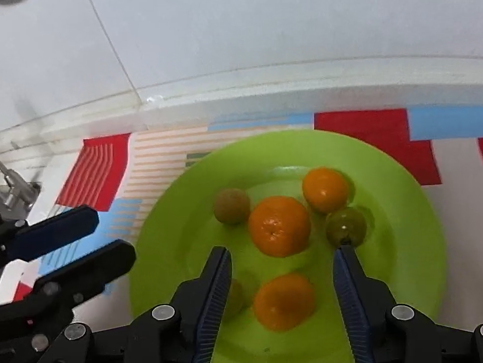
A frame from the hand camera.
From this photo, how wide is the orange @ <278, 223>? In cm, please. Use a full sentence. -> The real-world width of the orange @ <278, 223> is close to 4.0 cm.
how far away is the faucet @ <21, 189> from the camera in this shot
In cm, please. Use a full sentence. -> The faucet @ <21, 189> is at a depth of 31.4 cm.
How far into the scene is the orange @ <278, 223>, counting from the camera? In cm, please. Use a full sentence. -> From where the picture was taken, the orange @ <278, 223> is about 18.7 cm away.
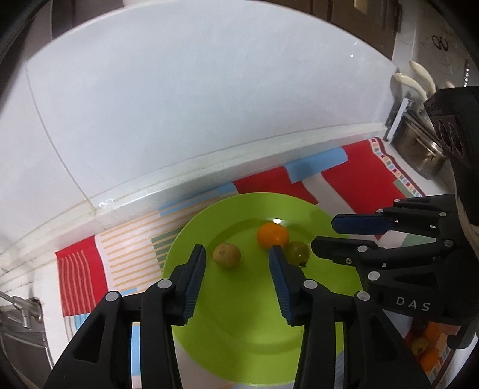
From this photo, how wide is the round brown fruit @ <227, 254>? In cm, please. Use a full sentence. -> The real-world width of the round brown fruit @ <227, 254> is close to 2.8 cm.
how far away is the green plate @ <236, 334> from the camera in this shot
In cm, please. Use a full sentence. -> The green plate @ <236, 334> is at a depth of 14.3 cm.
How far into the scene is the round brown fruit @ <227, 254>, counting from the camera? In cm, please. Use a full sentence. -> From where the picture was taken, the round brown fruit @ <227, 254> is about 17.4 cm away.
